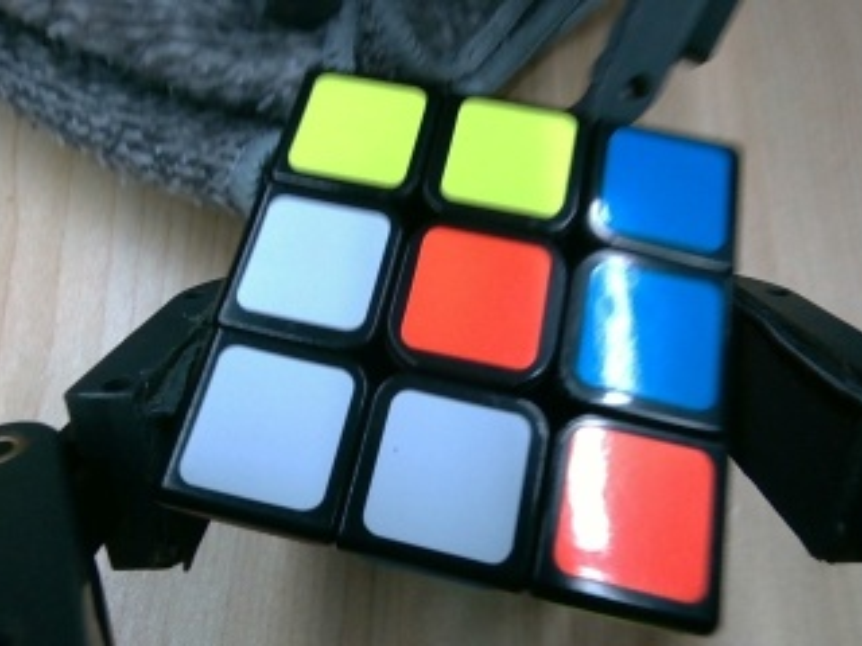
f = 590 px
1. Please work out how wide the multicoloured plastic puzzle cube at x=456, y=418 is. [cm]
5 centimeters
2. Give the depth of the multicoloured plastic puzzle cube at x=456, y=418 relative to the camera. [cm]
5 centimeters
